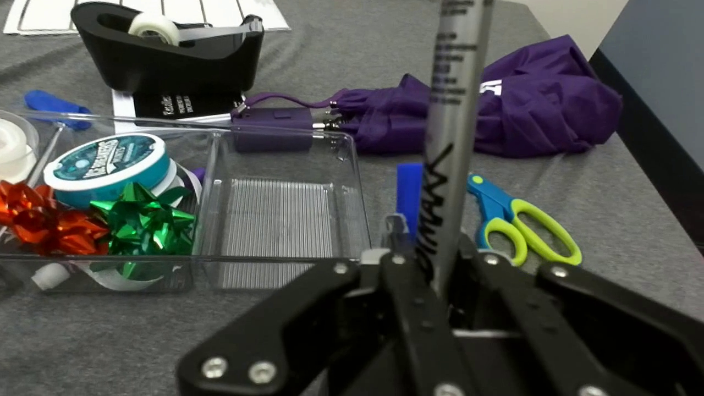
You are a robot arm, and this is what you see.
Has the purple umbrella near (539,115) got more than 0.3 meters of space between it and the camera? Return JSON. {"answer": true}
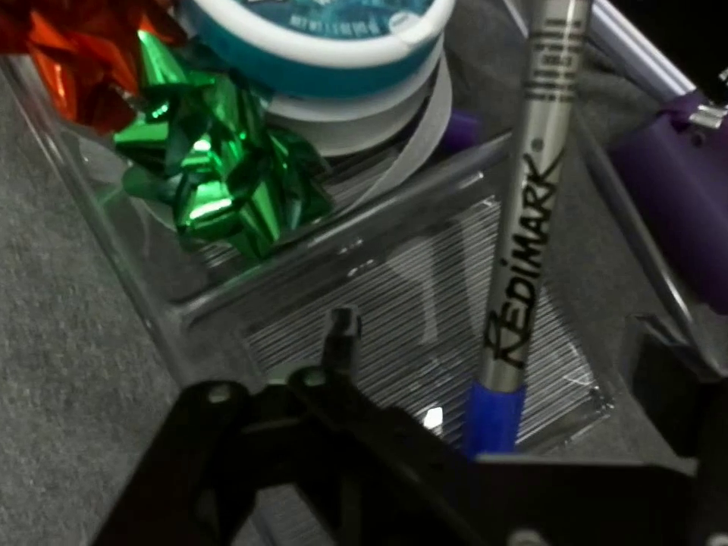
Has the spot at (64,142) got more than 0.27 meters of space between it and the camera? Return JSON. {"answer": false}
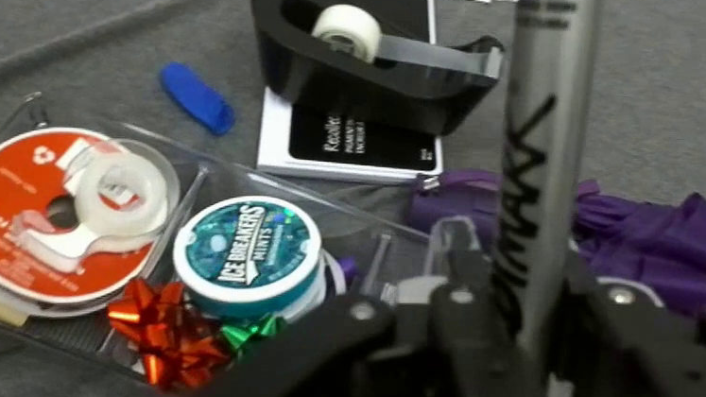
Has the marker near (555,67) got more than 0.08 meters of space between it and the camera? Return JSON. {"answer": true}
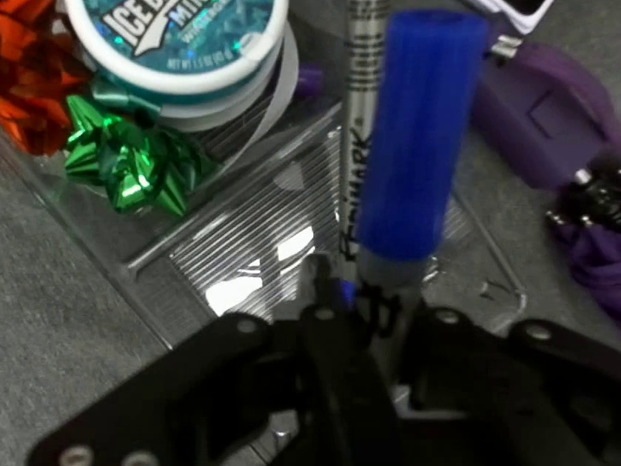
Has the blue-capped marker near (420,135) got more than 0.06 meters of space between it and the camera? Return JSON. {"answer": true}
